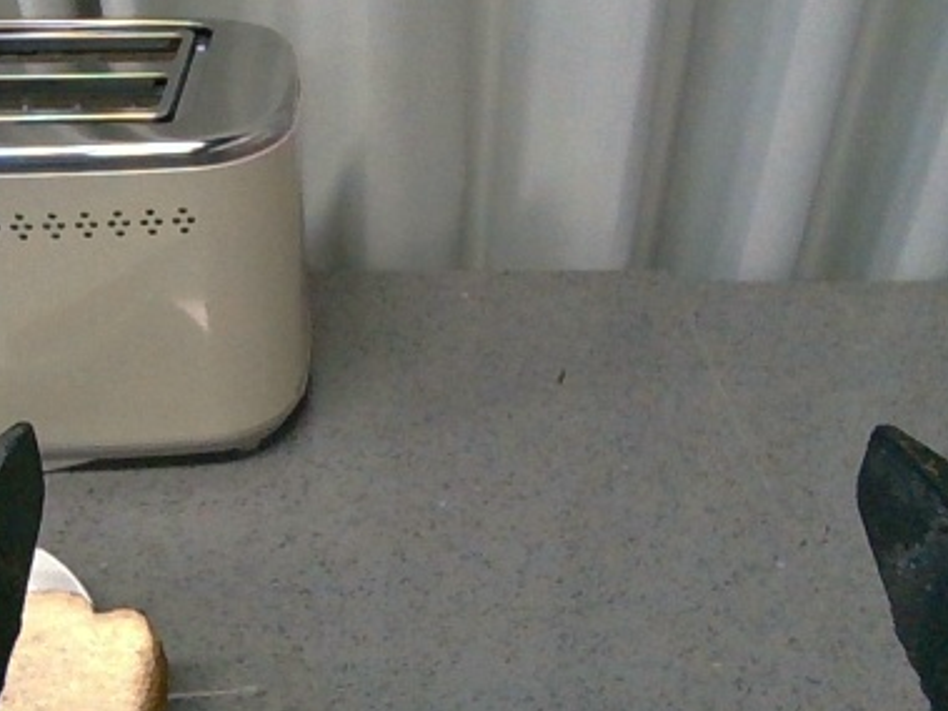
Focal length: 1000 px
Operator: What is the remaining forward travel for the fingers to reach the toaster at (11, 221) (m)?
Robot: 0.28 meters.
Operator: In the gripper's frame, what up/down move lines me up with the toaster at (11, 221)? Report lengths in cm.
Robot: Down: 13 centimeters.
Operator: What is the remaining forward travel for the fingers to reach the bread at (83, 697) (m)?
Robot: 0.14 meters.
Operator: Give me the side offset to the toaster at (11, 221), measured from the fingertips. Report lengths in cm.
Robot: Left: 15 centimeters.
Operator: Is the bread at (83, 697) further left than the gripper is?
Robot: Yes.
